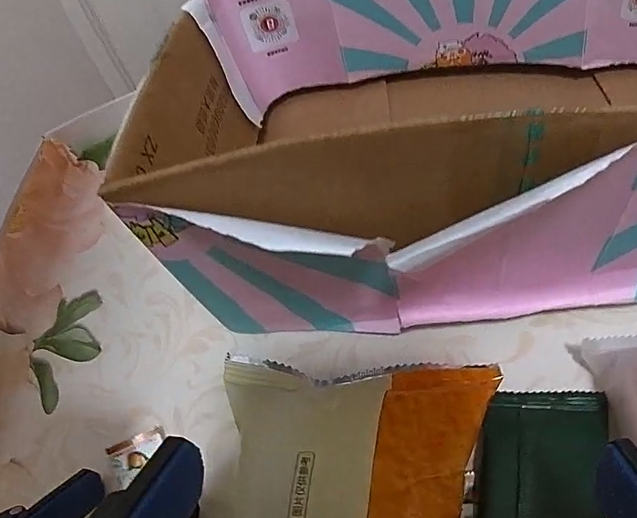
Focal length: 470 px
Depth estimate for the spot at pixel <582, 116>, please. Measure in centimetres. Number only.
10.0
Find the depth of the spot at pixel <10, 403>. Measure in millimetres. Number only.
234
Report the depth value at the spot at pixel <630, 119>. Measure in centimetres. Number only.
9.7
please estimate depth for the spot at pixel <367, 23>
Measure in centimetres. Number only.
24.4
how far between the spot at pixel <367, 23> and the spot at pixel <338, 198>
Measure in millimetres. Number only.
169
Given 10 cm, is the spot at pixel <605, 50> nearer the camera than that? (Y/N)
N
